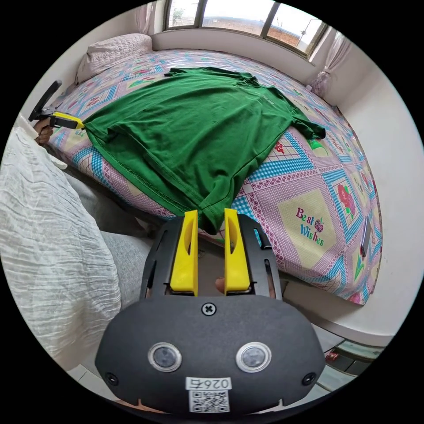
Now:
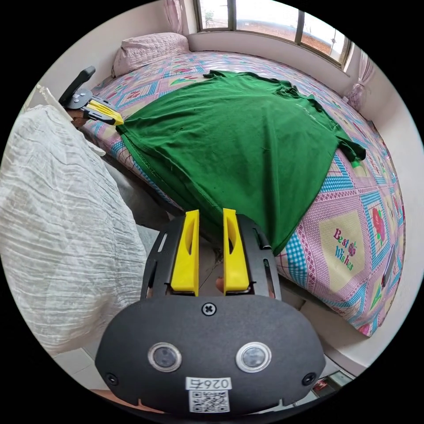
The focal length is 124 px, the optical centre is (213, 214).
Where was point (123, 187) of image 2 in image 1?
[86, 197]
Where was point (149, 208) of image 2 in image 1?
[115, 215]
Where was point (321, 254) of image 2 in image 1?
[285, 234]
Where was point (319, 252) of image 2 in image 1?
[282, 233]
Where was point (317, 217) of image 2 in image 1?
[275, 200]
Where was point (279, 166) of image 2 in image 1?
[231, 155]
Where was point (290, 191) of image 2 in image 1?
[244, 178]
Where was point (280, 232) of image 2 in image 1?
hidden
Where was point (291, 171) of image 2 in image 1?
[244, 158]
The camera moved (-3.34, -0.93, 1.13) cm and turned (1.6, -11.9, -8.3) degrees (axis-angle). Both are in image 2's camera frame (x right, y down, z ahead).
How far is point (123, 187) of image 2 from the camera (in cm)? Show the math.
In image 1: (86, 197)
Lens distortion: too large to triangulate
Estimated depth ≈ 28.5 cm
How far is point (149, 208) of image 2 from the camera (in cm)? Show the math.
In image 1: (115, 215)
Lens distortion: too large to triangulate
Estimated depth ≈ 41.4 cm
